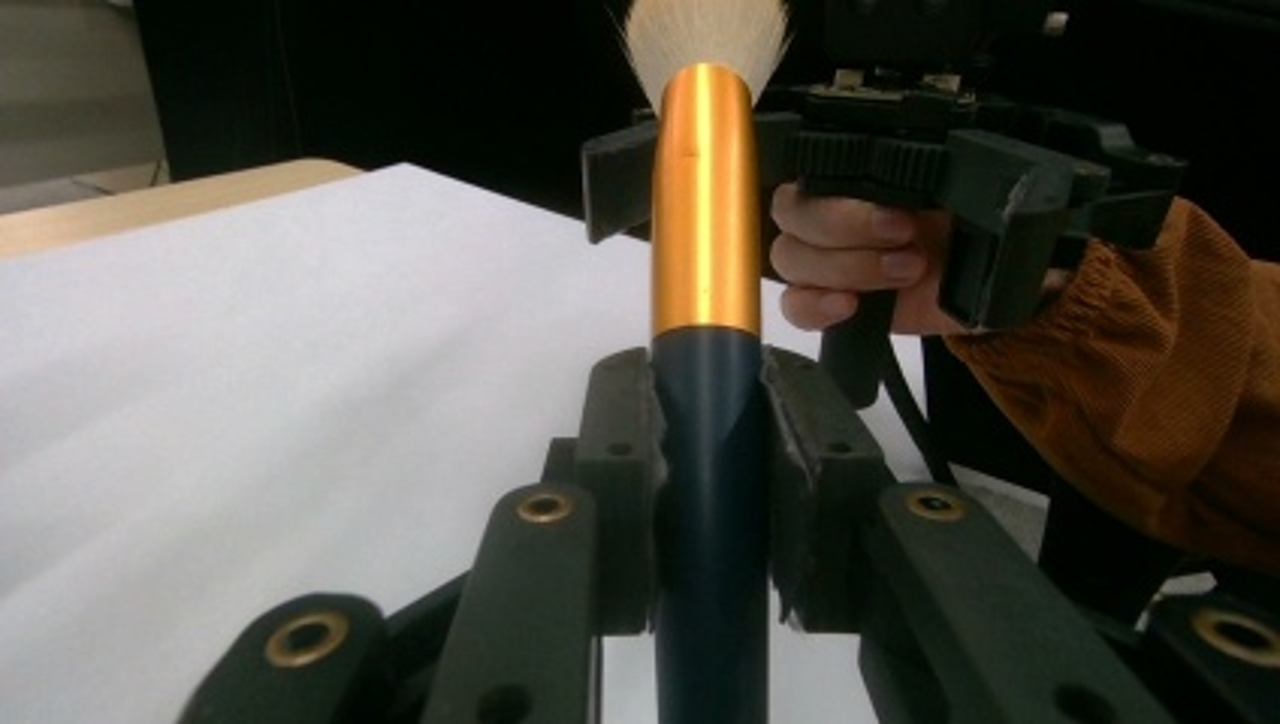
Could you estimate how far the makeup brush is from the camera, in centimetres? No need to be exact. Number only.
10
